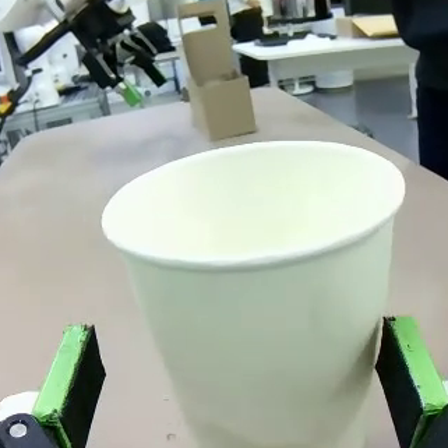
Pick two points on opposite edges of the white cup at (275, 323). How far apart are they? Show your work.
True size ≈ 6.8 cm
Endpoints: (138, 302), (377, 340)
Apparent size = √((377 - 138)² + (340 - 302)²) = 242 px
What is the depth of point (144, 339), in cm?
35.4
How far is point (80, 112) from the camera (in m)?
2.501
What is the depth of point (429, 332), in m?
0.308
